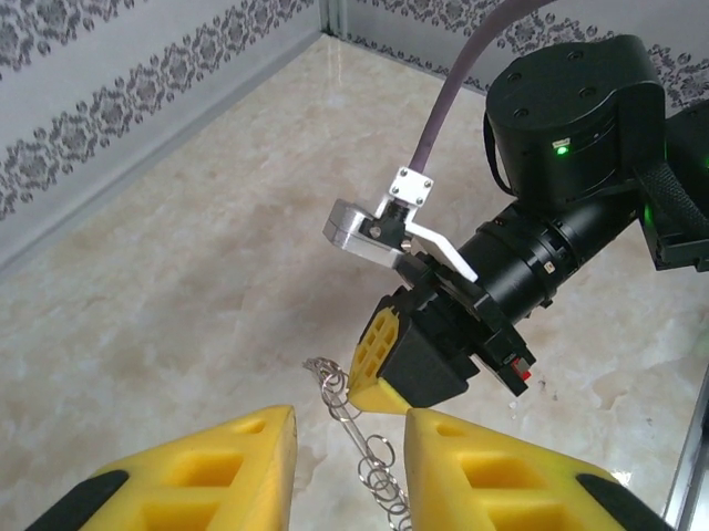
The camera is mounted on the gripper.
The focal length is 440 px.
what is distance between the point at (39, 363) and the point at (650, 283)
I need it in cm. Around 68.6 cm.
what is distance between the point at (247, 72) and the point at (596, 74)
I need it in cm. Around 66.1 cm.
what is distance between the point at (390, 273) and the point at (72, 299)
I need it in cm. Around 37.5 cm.
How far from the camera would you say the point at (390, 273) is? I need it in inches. That's 20.2 in.
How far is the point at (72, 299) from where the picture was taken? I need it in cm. I'd estimate 50.7 cm.
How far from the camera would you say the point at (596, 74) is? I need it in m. Around 0.189 m.
